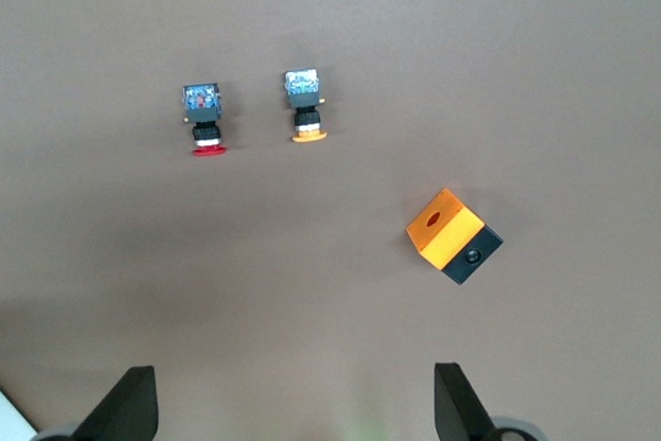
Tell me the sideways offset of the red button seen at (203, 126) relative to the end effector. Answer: 12.1 centimeters to the left
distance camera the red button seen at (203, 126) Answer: 51.8 centimeters
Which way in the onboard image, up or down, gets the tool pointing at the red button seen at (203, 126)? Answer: up
